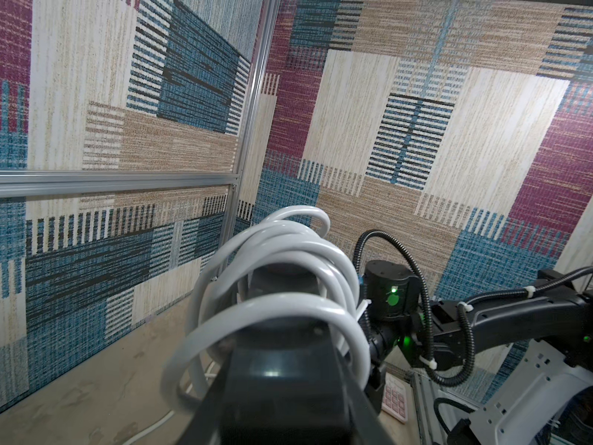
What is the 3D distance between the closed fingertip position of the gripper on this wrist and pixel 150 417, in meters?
0.541

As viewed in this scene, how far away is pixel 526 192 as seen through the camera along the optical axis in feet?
2.077

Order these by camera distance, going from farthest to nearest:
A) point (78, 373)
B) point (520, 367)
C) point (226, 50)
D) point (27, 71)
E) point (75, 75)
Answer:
1. point (226, 50)
2. point (78, 373)
3. point (520, 367)
4. point (75, 75)
5. point (27, 71)

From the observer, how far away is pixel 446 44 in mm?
621

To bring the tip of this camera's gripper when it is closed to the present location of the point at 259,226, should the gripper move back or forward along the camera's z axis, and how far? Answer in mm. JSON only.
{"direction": "forward", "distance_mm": 19}

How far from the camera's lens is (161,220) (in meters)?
0.622

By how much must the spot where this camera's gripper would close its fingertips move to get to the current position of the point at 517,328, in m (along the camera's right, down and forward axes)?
(0.332, 0.099, 0.293)

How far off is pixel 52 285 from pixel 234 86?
0.613m

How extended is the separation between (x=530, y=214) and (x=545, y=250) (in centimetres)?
9.1

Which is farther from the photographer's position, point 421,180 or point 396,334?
point 421,180

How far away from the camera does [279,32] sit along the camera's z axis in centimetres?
74.0

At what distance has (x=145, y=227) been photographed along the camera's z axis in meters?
0.581

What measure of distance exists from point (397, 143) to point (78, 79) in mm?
696

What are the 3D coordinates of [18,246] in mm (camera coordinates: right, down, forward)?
(-427, 34, 362)

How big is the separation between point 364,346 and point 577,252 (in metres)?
0.843

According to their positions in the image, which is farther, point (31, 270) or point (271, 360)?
point (31, 270)

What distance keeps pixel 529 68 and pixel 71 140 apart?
3.086ft

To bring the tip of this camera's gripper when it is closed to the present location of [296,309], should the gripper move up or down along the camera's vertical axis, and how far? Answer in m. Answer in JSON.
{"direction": "up", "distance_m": 0.022}

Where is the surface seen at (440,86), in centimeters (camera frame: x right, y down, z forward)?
(36.2, -32.3, 64.1)

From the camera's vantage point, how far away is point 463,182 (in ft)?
2.187

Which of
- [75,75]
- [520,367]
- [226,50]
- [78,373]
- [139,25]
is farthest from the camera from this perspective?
[226,50]

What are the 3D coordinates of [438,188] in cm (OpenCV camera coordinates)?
(37.9, -8.7, 68.6)

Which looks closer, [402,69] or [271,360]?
[271,360]

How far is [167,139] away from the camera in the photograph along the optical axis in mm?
557

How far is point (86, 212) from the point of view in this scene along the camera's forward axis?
1.451 feet

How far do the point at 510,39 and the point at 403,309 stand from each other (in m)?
0.655

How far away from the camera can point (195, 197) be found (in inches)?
28.17
